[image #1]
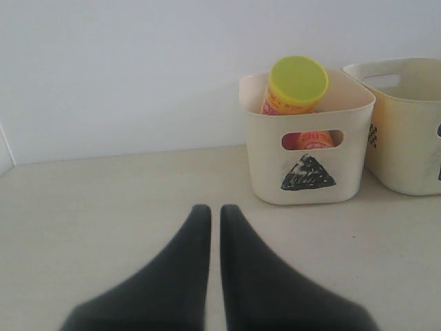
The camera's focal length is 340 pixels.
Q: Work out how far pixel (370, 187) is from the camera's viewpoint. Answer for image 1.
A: 50.1 cm
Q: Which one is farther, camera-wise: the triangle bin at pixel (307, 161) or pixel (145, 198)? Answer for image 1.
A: pixel (145, 198)
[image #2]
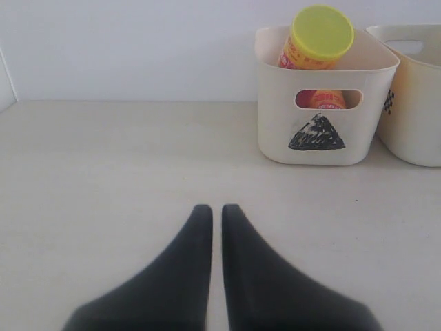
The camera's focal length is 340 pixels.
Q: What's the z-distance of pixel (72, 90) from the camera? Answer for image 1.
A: 63.5 cm
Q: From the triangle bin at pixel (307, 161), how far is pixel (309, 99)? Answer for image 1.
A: 8.5 cm
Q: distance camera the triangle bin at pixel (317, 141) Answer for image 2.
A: 44.5 cm
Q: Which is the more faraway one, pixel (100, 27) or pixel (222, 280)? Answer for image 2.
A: pixel (100, 27)
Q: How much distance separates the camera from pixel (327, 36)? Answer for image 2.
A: 38.3 cm
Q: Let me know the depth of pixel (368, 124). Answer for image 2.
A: 43.0 cm
